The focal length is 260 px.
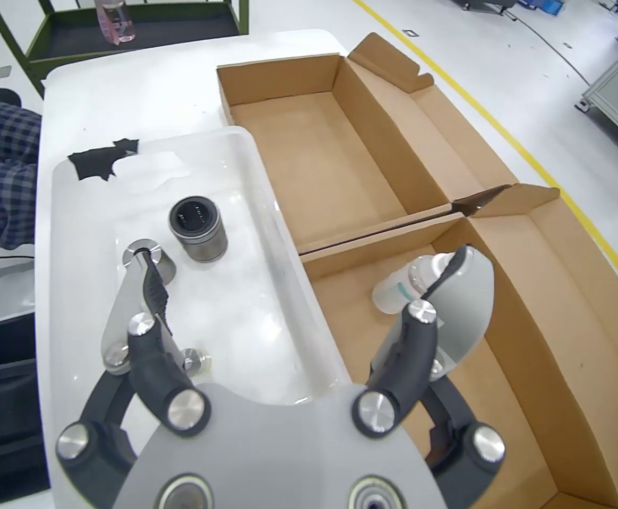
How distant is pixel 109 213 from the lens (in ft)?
0.949

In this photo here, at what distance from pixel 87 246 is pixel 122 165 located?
0.309ft

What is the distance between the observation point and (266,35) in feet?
1.638

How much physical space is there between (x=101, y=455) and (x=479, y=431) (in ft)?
0.329

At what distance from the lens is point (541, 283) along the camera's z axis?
304 mm

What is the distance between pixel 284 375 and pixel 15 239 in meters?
0.528

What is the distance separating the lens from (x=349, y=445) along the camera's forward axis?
2.19 inches

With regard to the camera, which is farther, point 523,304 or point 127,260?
point 523,304

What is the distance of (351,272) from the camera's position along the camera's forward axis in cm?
31.9

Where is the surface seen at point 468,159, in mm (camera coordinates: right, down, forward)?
(290, -173, 458)

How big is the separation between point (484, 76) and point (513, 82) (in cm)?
26.3

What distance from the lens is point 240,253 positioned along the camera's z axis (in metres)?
0.311

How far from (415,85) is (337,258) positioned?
467 millimetres

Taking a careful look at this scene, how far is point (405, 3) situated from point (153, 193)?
10.541ft

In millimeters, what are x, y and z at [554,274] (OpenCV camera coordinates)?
(328, 28, 340)

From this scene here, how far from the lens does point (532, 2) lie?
271.1cm

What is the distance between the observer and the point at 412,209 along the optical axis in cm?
35.6

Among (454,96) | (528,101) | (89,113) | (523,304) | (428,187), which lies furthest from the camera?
(528,101)

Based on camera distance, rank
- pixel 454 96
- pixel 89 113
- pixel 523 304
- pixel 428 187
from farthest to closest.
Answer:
pixel 454 96
pixel 89 113
pixel 428 187
pixel 523 304

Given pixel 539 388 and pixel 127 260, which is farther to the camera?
pixel 539 388

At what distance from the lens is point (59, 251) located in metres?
0.191

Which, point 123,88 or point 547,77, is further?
point 547,77

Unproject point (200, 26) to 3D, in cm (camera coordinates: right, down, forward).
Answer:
(-39.2, -82.5, 79.6)
